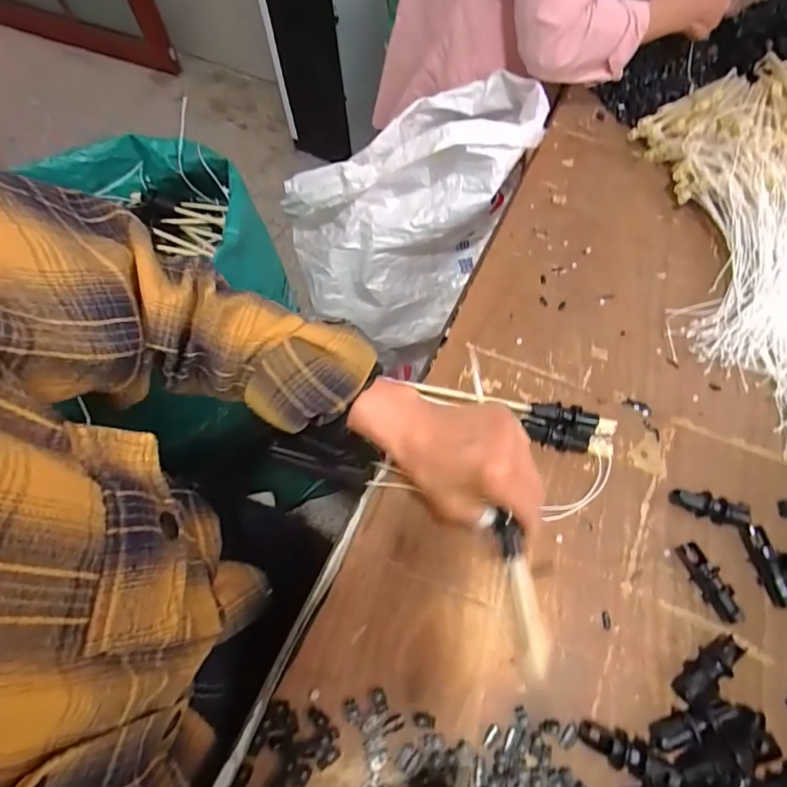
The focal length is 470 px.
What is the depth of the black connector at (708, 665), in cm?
37.7
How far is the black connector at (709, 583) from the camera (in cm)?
40.5
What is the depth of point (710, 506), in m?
0.43
